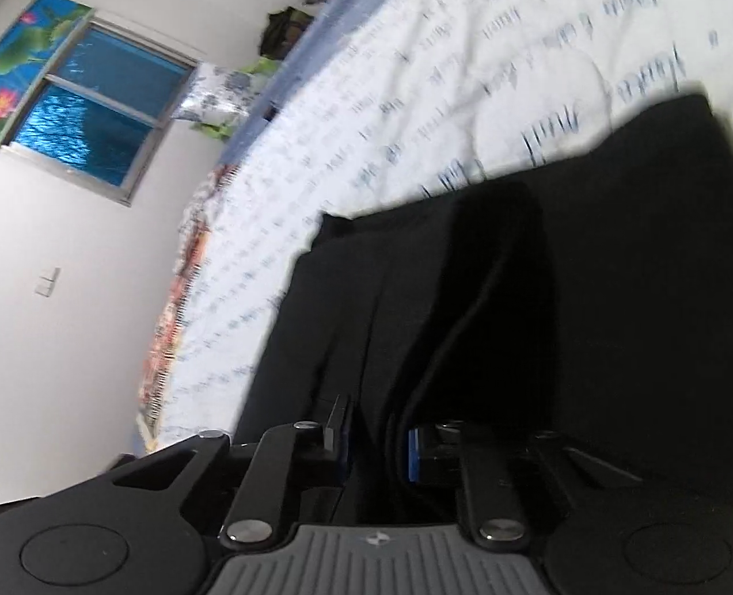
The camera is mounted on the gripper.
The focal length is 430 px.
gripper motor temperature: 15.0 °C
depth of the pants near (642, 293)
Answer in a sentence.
From where the picture was taken, the pants near (642, 293) is about 0.11 m away.
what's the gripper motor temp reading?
15.0 °C
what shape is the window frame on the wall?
rectangular
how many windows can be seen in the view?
There is one window.
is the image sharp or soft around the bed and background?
It's soft and somewhat blurry there.
